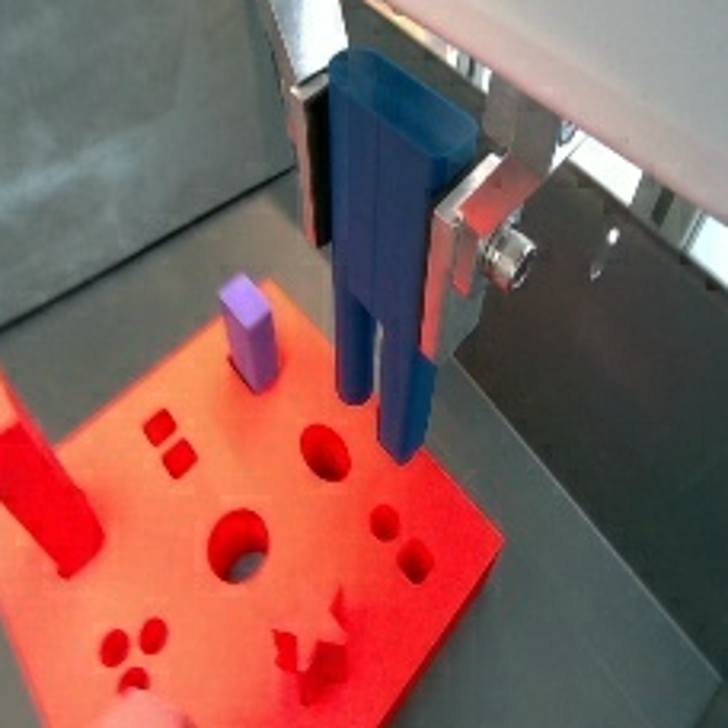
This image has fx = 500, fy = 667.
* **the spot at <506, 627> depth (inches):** 13
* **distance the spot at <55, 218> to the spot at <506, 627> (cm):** 45
